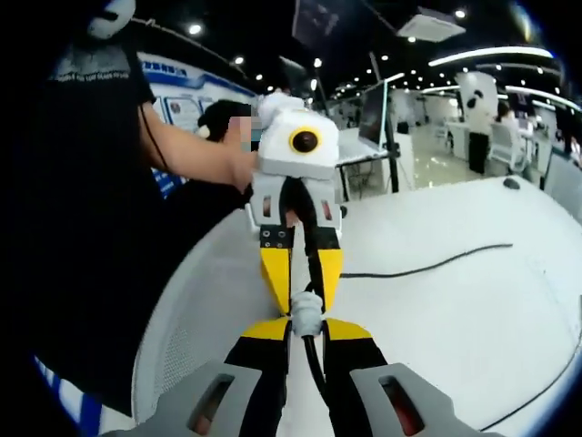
Measure the point at (386,166) to the point at (195,80), straight line. (in m) A rough figure will do. Digits only.
2.47

Tell me the distance between the camera and the point at (379,315). (in m) A rough figure will do. Digits only.
0.27

Is the point at (386,166) further back in the scene than the point at (299,296)? Write 1 for yes and 0 for no.
1

Find the distance between the point at (195,80) and the camera. (in m) A rough figure will do. Digits only.
1.58

Estimate the distance between the camera and the point at (388,140). (in m) A rough figure will do. Digits only.
0.64

Need depth of the point at (371,328) from the camera. (in m) A rough figure will do. Digits only.
0.26

